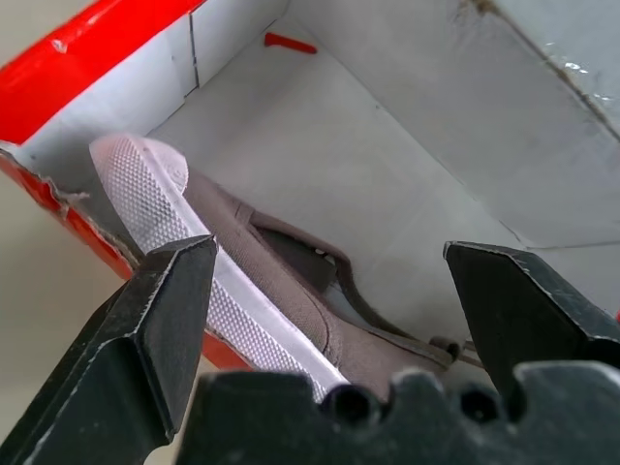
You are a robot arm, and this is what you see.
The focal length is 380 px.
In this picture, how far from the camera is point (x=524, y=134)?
0.168 m
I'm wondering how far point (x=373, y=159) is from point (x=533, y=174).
0.080 m
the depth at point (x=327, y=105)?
0.217 m
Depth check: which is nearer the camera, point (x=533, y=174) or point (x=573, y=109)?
point (x=573, y=109)
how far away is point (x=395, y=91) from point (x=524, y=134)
0.069 m
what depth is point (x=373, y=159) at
0.218 m
